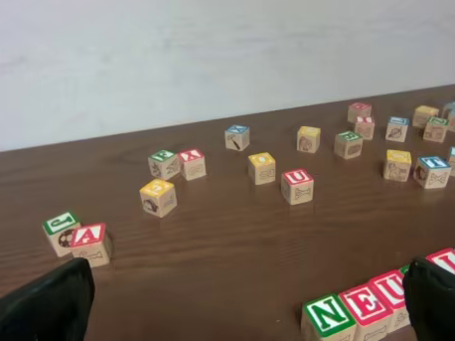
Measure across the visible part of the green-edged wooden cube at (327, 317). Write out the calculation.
True size ≈ 3.6 cm
Edges: (302, 317), (352, 317)
Size in pixels = 352 − 302 = 50 px
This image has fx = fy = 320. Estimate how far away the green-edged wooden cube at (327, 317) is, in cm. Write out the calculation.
Depth = focal length × true size / size in pixels = 320 × 3.6 / 50 = 23.0 cm
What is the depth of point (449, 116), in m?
0.540
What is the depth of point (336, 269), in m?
0.307
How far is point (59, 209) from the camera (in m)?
0.406
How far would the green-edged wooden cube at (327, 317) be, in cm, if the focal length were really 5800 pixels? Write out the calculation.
Depth = focal length × true size / size in pixels = 5800 × 3.6 / 50 = 417.6 cm
